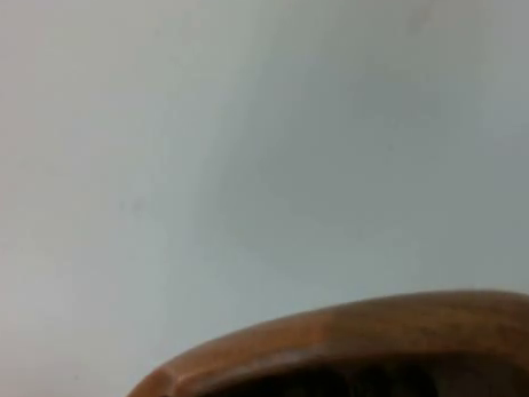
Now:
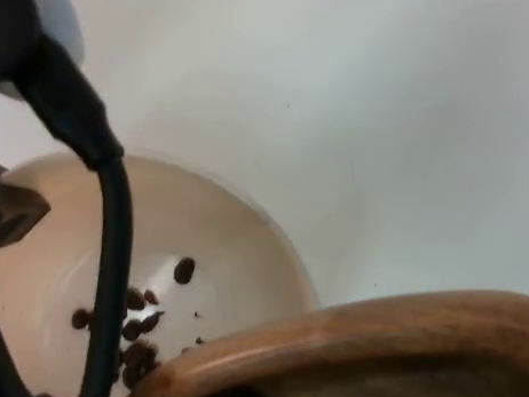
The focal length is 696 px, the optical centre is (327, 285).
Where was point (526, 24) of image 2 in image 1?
[286, 212]
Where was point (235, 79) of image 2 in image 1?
[5, 371]
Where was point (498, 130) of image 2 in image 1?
hidden
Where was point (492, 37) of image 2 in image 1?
[257, 236]
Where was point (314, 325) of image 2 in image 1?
moved
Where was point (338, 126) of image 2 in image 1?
[130, 381]
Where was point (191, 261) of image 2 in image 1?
out of view
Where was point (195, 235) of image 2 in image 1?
out of view
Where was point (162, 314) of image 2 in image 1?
out of view
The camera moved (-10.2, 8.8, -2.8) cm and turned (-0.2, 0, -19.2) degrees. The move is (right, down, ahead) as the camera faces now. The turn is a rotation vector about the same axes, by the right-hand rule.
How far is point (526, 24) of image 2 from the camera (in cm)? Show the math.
Match in image 1: (286, 212)
Lens distortion: small
Without the rotation = (286, 212) rotated by (0.2, 0, 19.2) degrees = (313, 200)
Shift in x = 313 − 526 = -213 px
Pixels from centre = 313 − 327 = -14 px
Depth = (focal length × move right − pixels from centre × move ahead) / shift = (696 × (-10.2) − (-14) × (-2.8)) / (-213) = (-7099.2 − 39.2) / (-213) = -7138.4 / (-213) = 33.5 cm
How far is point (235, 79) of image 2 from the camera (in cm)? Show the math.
Match in image 1: (5, 371)
Lens distortion: small
Without the rotation = (5, 371) rotated by (0.2, 0, 19.2) degrees = (-5, 258)
Shift in x = -5 − 235 = -240 px
Pixels from centre = -5 − 327 = -332 px
Depth = (focal length × move right − pixels from centre × move ahead) / shift = (696 × (-10.2) − (-332) × (-2.8)) / (-240) = (-7099.2 − 929.6) / (-240) = -8028.8 / (-240) = 33.5 cm
